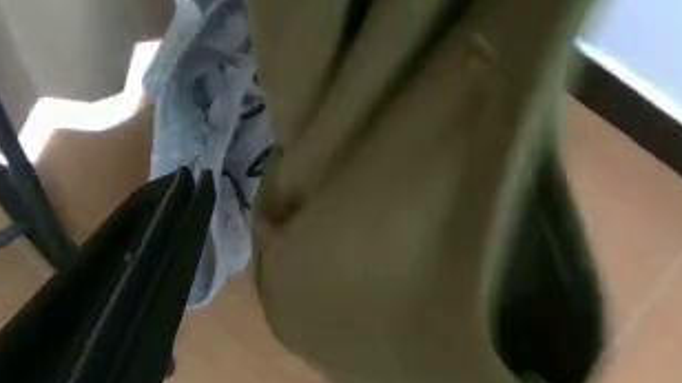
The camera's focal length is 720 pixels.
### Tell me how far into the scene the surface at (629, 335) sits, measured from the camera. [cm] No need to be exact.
99

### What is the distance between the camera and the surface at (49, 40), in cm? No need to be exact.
98

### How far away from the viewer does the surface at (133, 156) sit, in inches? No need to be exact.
42

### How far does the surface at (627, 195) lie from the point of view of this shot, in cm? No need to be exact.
115

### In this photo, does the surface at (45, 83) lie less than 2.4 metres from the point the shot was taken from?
yes

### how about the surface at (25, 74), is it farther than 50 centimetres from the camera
yes

